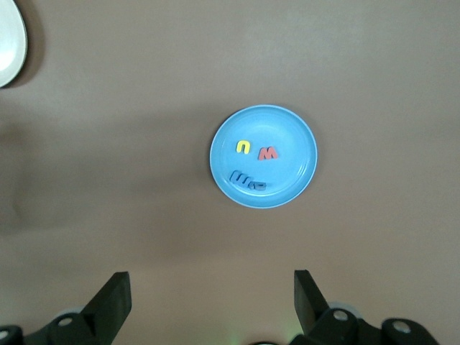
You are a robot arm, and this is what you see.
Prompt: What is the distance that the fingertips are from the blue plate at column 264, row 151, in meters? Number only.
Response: 0.383

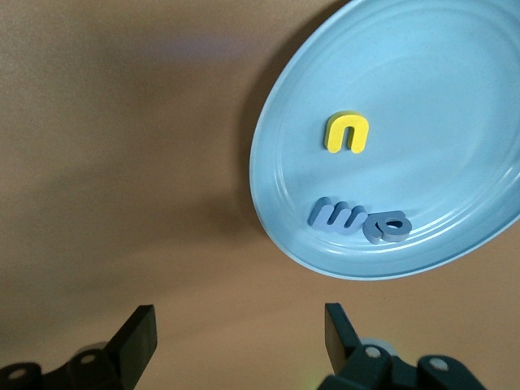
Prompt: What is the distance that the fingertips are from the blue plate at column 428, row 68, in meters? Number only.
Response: 0.168

